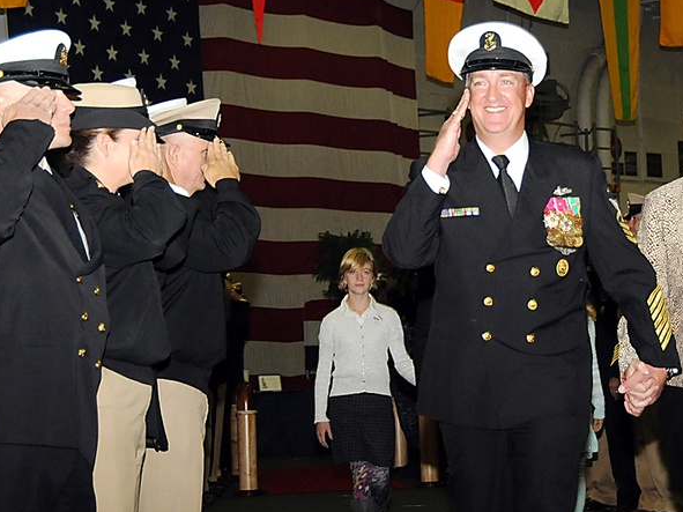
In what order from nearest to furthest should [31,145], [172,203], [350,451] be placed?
[31,145] → [172,203] → [350,451]

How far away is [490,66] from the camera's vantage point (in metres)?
4.17

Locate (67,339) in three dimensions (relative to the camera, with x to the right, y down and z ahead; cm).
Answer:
(-68, 21, 354)

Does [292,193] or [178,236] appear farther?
[292,193]

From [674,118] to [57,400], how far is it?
1923 centimetres

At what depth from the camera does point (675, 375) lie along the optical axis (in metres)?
4.17

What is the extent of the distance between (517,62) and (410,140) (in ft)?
41.7

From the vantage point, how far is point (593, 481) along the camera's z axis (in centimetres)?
973

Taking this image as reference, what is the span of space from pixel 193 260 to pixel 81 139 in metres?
0.65

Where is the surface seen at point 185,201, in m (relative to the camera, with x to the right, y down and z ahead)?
(-0.49, -0.17, 4.48)

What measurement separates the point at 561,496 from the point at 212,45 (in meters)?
11.7

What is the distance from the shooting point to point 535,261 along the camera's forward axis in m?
4.12

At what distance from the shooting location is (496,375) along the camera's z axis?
4.07m

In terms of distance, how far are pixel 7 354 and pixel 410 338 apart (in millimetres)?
8353

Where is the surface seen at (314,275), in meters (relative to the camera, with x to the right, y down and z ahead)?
(-0.28, 0.21, 15.16)

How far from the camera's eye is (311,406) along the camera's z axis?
576 inches

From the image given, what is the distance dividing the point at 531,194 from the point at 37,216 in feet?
4.74

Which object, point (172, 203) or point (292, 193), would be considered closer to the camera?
point (172, 203)

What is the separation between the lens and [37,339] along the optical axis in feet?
11.5

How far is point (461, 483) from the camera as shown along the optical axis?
413 cm

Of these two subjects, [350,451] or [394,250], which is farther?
[350,451]

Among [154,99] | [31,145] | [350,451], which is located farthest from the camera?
[154,99]

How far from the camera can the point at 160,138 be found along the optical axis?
4.61 m
